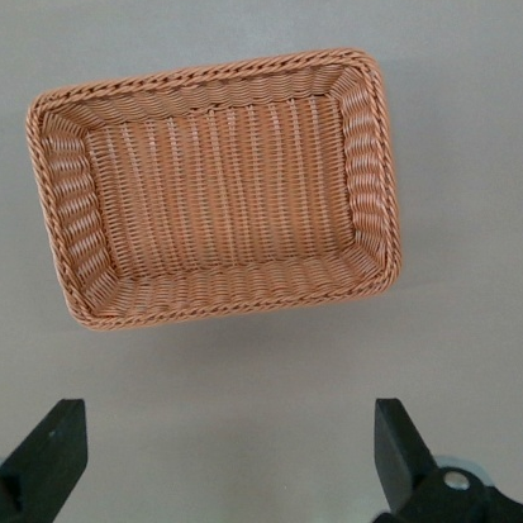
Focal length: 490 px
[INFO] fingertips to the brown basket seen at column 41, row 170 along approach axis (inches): 12.3
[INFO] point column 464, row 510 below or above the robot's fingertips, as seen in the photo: below
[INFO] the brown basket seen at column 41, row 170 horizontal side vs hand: left
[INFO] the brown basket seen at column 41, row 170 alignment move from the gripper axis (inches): left 8.0, up 3.4
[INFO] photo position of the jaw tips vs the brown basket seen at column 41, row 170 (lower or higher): lower
